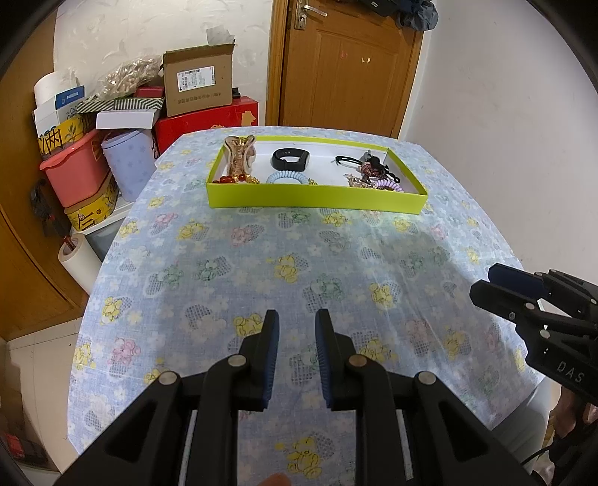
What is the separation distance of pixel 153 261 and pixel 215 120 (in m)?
0.73

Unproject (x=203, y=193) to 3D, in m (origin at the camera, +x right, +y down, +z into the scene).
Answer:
(-0.120, -0.082, 0.273)

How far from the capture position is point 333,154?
0.36 metres

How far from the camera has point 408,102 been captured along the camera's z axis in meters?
1.10

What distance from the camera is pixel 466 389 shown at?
134mm

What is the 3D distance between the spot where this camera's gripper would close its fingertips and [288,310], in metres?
0.05

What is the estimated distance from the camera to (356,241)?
0.775ft

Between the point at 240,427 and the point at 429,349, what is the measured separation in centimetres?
16.1

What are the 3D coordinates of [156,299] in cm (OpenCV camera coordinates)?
(-12.1, 3.8, 17.2)

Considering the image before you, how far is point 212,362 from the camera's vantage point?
14.6cm

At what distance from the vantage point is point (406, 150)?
0.46 metres

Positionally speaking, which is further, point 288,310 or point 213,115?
point 213,115

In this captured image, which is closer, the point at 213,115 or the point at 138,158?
the point at 138,158

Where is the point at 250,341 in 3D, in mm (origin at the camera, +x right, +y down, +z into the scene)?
(-20, 37, 96)

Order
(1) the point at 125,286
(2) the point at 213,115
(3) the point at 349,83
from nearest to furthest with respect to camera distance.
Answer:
1. (1) the point at 125,286
2. (2) the point at 213,115
3. (3) the point at 349,83

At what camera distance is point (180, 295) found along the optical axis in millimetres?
178

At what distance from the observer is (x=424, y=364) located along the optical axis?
153 mm

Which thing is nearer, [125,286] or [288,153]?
[125,286]

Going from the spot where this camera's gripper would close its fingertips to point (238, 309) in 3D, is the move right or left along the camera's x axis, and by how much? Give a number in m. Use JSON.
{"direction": "left", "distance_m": 0.045}

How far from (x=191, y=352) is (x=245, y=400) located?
10.6 cm

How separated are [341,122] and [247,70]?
0.57 meters

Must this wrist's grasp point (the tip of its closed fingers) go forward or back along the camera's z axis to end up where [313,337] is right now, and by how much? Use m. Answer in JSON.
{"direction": "forward", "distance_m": 0.036}

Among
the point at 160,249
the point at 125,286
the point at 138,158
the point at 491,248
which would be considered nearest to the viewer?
the point at 125,286

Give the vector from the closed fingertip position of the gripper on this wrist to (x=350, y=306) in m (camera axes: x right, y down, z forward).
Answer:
(0.046, 0.007, 0.055)

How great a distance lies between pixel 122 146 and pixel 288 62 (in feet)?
2.41

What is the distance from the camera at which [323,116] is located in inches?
39.61

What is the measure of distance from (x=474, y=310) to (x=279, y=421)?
220 millimetres
